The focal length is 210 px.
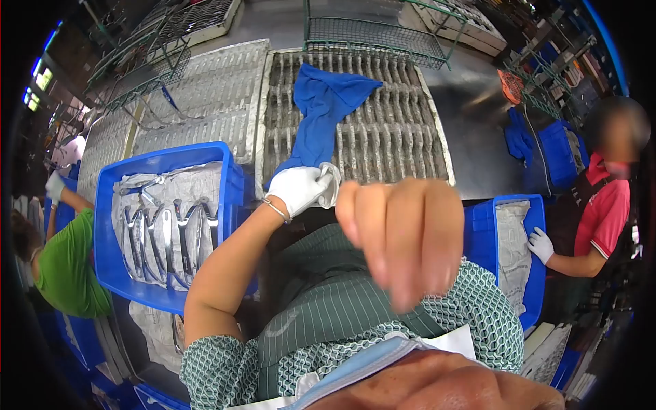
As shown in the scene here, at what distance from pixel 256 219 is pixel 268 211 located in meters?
0.023

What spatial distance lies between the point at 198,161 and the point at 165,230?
19.7 cm

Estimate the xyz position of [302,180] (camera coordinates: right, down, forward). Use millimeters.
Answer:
(-46, -27, 333)

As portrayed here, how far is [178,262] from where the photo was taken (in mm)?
402

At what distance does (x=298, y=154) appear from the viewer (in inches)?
20.56

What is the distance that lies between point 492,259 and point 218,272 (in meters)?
0.663

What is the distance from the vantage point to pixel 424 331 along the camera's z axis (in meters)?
0.178

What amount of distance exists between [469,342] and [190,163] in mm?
613

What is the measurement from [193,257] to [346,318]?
0.392 metres

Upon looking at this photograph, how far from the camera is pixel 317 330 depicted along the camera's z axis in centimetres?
22.3

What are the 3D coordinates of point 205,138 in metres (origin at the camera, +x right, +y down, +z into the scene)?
(-0.387, -0.183, 0.544)

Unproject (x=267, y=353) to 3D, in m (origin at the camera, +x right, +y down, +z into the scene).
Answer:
(-0.082, 0.196, 0.204)

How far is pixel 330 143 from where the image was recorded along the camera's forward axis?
21.39 inches

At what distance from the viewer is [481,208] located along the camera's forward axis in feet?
1.760

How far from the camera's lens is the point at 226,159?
36.7cm

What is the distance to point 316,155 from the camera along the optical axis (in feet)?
1.734

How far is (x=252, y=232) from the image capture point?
0.298 m
